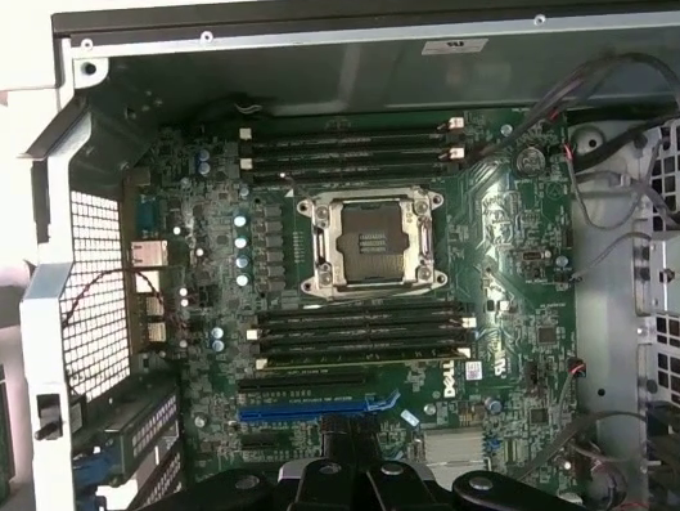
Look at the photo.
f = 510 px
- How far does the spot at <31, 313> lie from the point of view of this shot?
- 0.204 metres.
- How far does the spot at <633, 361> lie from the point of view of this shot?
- 0.386 metres.
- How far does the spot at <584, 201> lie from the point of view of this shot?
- 0.379 metres.
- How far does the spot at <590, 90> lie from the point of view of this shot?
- 0.321 metres.
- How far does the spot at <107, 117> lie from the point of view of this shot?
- 0.241 metres.
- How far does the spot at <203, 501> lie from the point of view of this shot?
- 0.089 metres.
